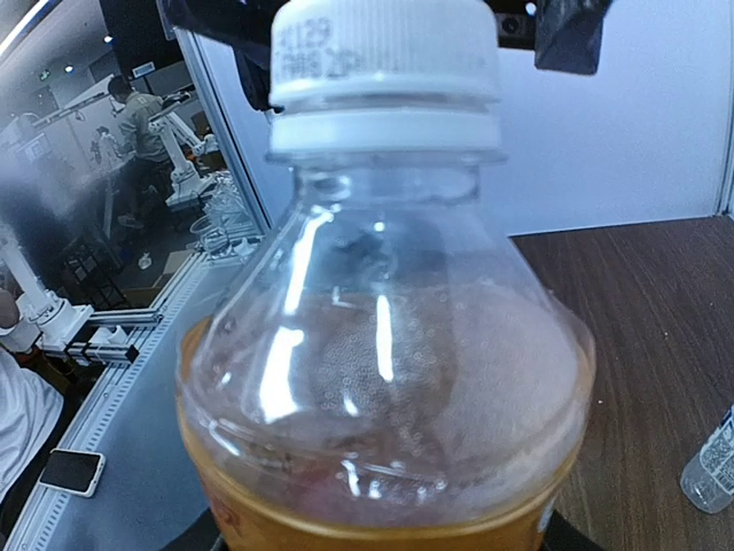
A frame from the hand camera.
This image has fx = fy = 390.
From where the camera stands, is the spot at 65,129 or the spot at 250,72 closer?

The spot at 250,72, it seems.

Judging from the image, how far is the spot at 61,249 from the spot at 65,129 (centimetres)?

Around 118.5 centimetres, point to point.

Say how much deeper the spot at 61,249 sits than the spot at 642,406. Use centimetres.

That's about 189.6 centimetres.

Range to the spot at 130,465 (centimetres)?

Its depth is about 46.1 centimetres.

Can you tell me whether the spot at 552,281 or the spot at 279,172 is closer to the camera?

I'd say the spot at 552,281.

Estimate the real-world distance between the spot at 250,72 and the spot at 552,281. Use centimetres.

About 51.8 centimetres, straight-line.

What's the 3D distance the spot at 279,172 to the spot at 130,465 (centimetres)?

Roughly 59.6 centimetres in a straight line.

